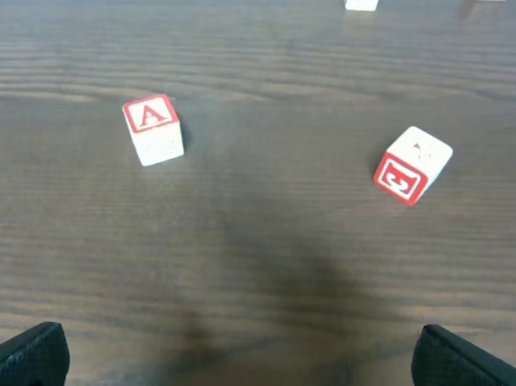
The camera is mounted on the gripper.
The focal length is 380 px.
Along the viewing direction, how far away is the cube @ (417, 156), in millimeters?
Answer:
roughly 221 millimeters
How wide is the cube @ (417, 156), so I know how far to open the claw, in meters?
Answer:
roughly 0.031 meters
